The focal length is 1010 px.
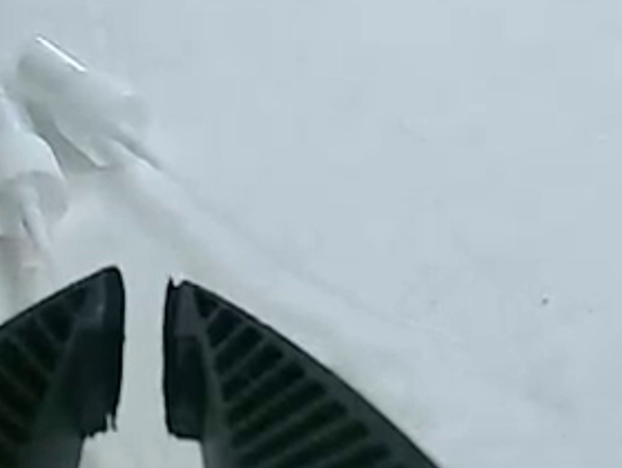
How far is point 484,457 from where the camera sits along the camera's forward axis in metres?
0.268

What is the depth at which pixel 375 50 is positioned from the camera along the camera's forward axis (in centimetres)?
36.1

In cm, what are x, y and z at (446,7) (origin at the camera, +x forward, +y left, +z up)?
(38.2, -5.0, 8.4)

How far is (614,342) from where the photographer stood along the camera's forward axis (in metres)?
0.297

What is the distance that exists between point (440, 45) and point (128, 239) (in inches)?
5.64

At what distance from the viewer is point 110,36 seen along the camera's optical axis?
344 mm

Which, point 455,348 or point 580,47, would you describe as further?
point 580,47

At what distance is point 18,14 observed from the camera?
1.132 ft

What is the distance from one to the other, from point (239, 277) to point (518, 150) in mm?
107

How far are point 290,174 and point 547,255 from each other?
0.255 ft

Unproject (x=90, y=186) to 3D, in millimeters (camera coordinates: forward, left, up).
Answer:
(299, 66, 14)

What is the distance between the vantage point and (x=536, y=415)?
0.914 feet

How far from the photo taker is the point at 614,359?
0.294 metres

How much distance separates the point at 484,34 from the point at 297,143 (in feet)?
0.307

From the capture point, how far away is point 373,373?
0.277 meters

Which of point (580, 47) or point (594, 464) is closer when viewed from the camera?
point (594, 464)

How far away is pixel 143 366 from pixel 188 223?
0.164ft

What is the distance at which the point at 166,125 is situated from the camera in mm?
321

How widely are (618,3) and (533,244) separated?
0.434ft

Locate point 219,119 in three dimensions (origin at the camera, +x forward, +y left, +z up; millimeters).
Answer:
(327, 29, 37)
